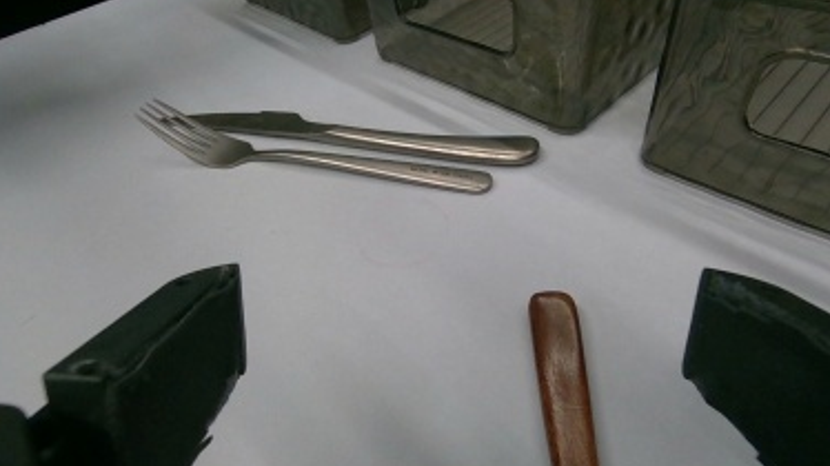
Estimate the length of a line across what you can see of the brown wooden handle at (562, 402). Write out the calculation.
Actual size ≈ 1.3 cm
Opposite edges: (542, 406), (588, 399)
Size in the image = √((588 − 542)² + (406 − 399)²) = 47 px
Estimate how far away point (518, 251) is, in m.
0.19
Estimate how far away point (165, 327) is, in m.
0.07
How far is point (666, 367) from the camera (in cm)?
14.8
